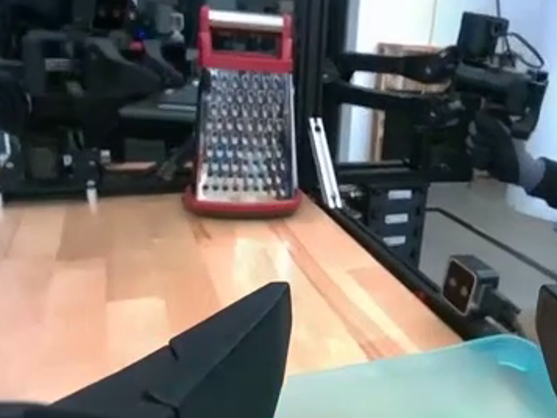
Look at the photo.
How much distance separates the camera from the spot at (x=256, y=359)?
about 8.5 cm
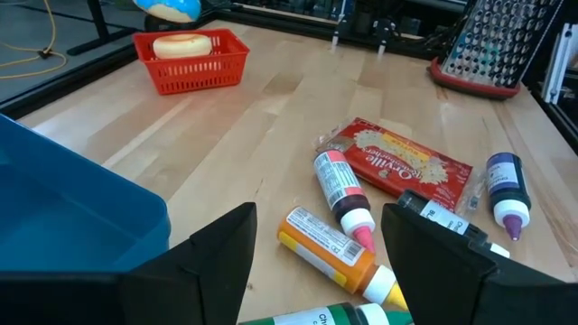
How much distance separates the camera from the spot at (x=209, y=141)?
about 35.9 cm
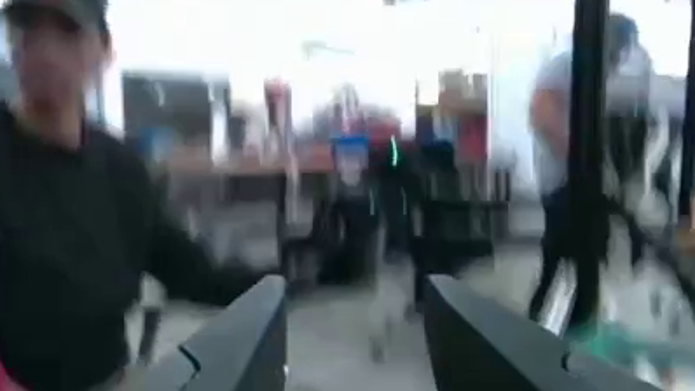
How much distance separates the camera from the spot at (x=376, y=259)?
about 314.3 cm
